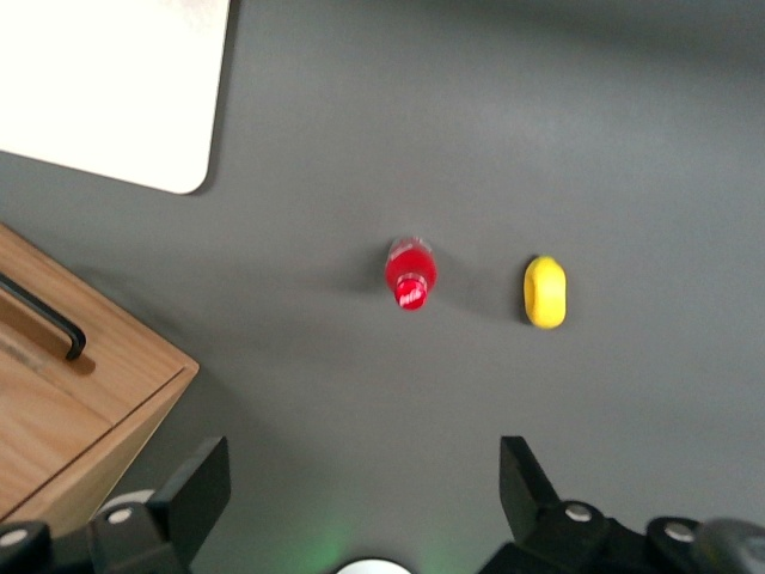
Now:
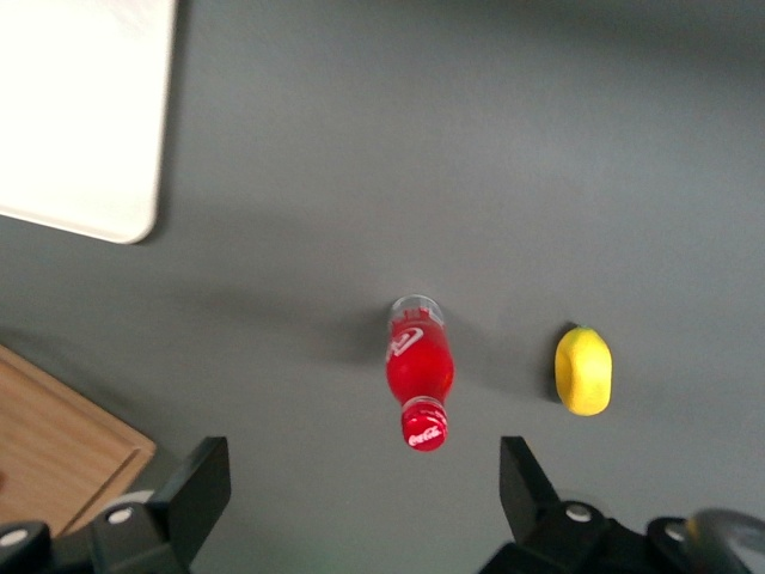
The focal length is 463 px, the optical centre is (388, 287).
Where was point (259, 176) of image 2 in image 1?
[288, 139]
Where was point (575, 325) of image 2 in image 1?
[538, 255]
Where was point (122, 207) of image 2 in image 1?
[182, 165]
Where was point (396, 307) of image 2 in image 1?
[394, 242]
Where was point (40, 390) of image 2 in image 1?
[111, 314]
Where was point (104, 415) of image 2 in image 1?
[159, 339]
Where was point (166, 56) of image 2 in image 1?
[220, 49]
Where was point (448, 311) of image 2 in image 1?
[436, 247]
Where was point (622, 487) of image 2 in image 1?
[587, 401]
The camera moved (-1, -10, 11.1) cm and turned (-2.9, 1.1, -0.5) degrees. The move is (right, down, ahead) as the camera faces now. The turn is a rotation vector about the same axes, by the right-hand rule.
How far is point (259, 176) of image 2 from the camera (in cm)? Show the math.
Same point in image 1: (288, 139)
Lens distortion: small
Without the rotation = (288, 139) rotated by (2.9, -1.1, 0.5) degrees = (278, 111)
Disparity in y = 111 - 176 = -65 px
Pixels from centre = 111 - 287 = -176 px
Depth = (focal length * move down - pixels from centre * move ahead) / disparity = (463 * (-10) - (-176) * 11.1) / (-65) = (-4630 - (-1953.6)) / (-65) = -2676.4 / (-65) = 41.2 cm
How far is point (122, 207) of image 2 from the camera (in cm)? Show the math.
Same point in image 1: (182, 165)
Lens distortion: small
Without the rotation = (182, 165) rotated by (2.9, -1.1, 0.5) degrees = (169, 136)
Disparity in y = 136 - 207 = -71 px
Pixels from centre = 136 - 287 = -151 px
Depth = (focal length * move down - pixels from centre * move ahead) / disparity = (463 * (-10) - (-151) * 11.1) / (-71) = (-4630 - (-1676.1)) / (-71) = -2953.9 / (-71) = 41.6 cm
